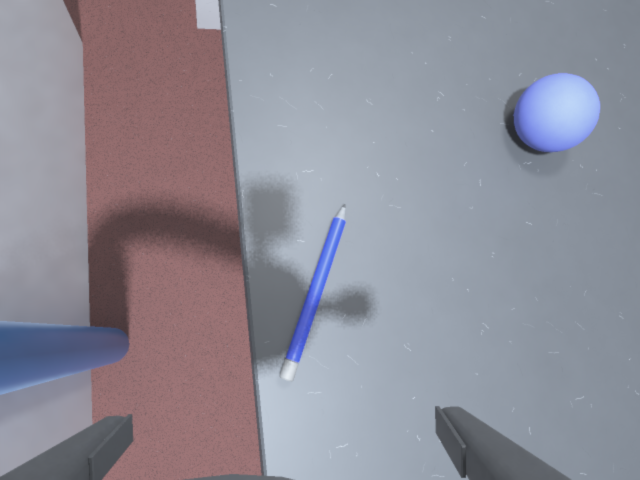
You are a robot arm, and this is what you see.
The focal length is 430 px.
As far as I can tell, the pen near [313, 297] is 324 millimeters from the camera.
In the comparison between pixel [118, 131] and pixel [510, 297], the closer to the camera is pixel [510, 297].
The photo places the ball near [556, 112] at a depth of 355 millimeters.
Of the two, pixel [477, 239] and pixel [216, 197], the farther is pixel [216, 197].
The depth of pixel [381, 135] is 378 millimeters.
